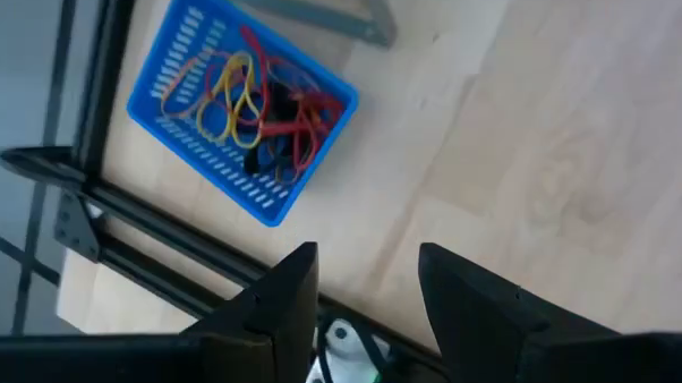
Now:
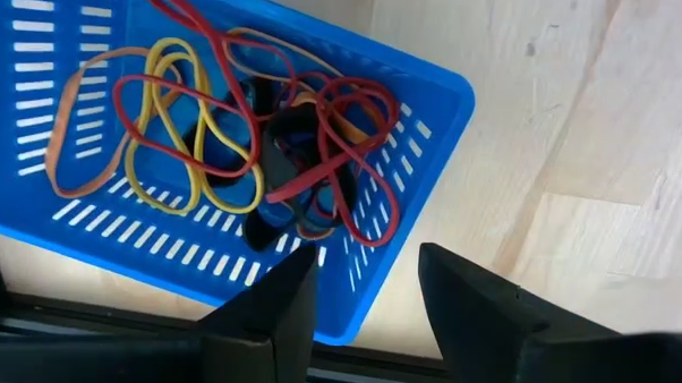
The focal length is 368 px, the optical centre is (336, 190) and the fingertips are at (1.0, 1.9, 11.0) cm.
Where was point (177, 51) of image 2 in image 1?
[245, 60]
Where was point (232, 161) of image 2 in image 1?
[250, 117]
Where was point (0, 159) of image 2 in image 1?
[147, 82]
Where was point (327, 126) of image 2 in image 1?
[302, 110]
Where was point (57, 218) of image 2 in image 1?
[157, 121]
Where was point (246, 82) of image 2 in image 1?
[272, 83]
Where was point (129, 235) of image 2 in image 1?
[191, 145]
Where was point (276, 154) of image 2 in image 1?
[272, 117]
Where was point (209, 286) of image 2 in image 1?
[224, 180]
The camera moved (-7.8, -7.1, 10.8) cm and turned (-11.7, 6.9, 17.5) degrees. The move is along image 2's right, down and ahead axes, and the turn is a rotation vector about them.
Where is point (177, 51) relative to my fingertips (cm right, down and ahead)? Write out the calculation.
In image 1: (245, 60)
Lens distortion: small
Corrected for the turn = (245, 60) rotated by (11.7, -6.9, -17.5) degrees = (133, 7)
Parallax in x = 133 - 177 = -44 px
Pixels from centre = 133 - 336 = -203 px
Depth = (focal length · move right - pixels from centre · move ahead) / parallax = (368 · (-7.8) - (-203) · 10.8) / (-44) = (-2870.4 - (-2192.4)) / (-44) = -678 / (-44) = 15.4 cm
Right of the camera = (x - centre x) · depth / focal length = (177 - 336) · 15.4 / 368 = -6.7 cm
Down from the camera = (y - centre y) · depth / focal length = (51 - 190) · 15.4 / 368 = -5.8 cm
Offset = (right, down, depth) - fingertips = (-6.7, -5.8, 15.4) - (1.0, 1.9, 11.0) = (-7.7, -7.7, 4.4) cm
Between the fingers? no
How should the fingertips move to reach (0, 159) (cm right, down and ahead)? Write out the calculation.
In image 1: (147, 82)
Lens distortion: small
Corrected for the turn = (147, 82) rotated by (11.7, -6.9, -17.5) degrees = (30, 64)
Parallax in y = 64 - 159 = -95 px
Pixels from centre = 64 - 190 = -126 px
Depth = (focal length · move down - pixels from centre · move ahead) / parallax = (368 · (-7.1) - (-126) · 10.8) / (-95) = (-2612.8 - (-1360.8)) / (-95) = -1252 / (-95) = 13.2 cm
Right of the camera = (x - centre x) · depth / focal length = (0 - 336) · 13.2 / 368 = -12.1 cm
Down from the camera = (y - centre y) · depth / focal length = (159 - 190) · 13.2 / 368 = -1.1 cm
Offset = (right, down, depth) - fingertips = (-12.1, -1.1, 13.2) - (1.0, 1.9, 11.0) = (-13.1, -3.0, 2.2) cm
Between the fingers? no
